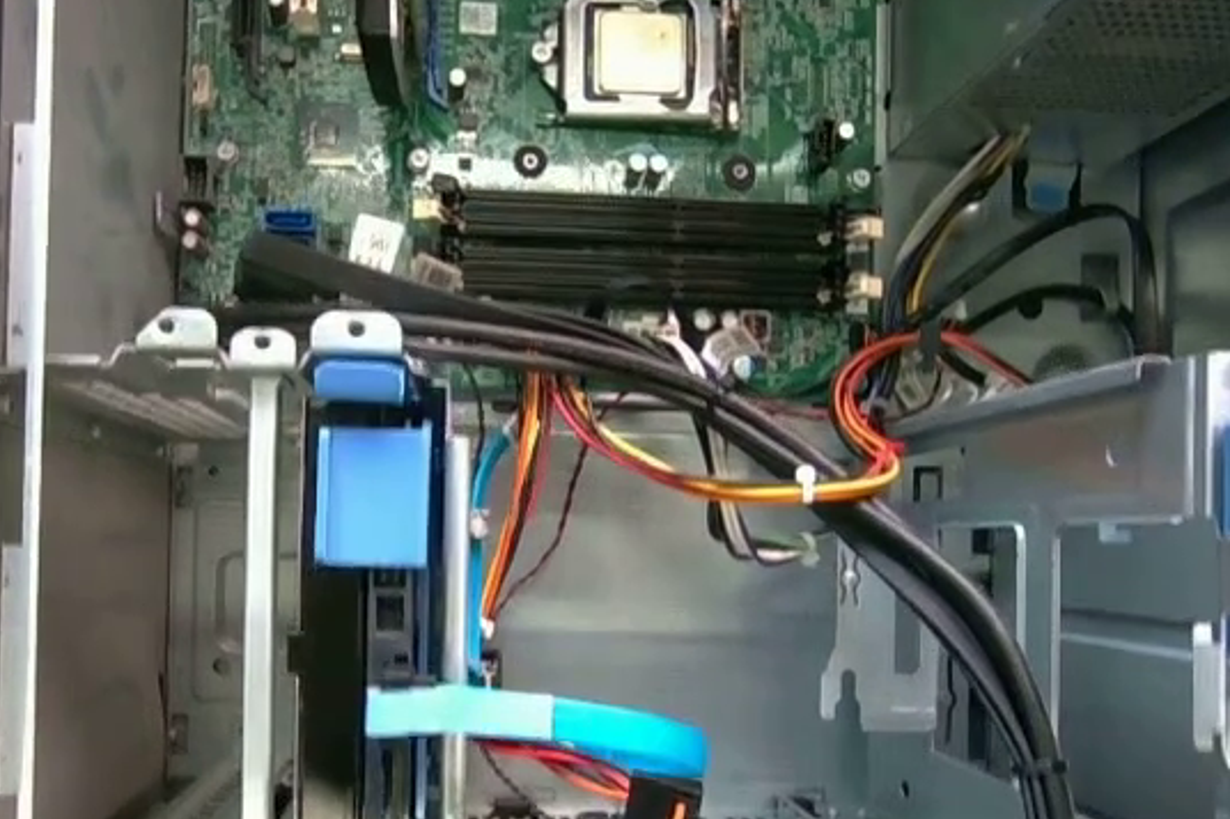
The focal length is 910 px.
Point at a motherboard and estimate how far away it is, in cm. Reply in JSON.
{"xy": [528, 136], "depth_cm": 31.9}
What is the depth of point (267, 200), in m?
0.314
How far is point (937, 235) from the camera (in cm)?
31.5
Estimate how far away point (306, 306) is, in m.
0.249
